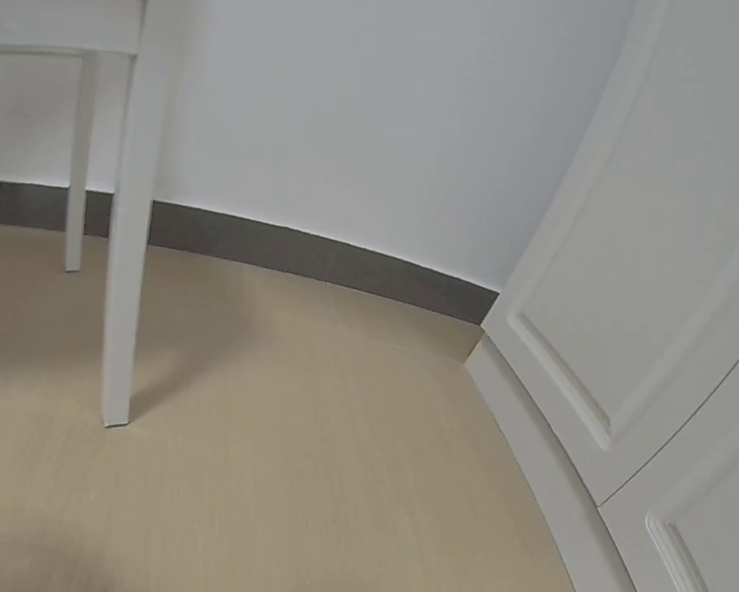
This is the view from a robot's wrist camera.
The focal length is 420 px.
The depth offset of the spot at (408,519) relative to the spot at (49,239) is -22.5 centimeters.
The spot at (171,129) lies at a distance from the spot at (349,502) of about 68.5 centimeters.
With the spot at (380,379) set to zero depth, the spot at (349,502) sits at -24.8 centimeters.
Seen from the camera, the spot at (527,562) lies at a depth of 46.9 centimeters.
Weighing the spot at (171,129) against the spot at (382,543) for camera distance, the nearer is the spot at (382,543).
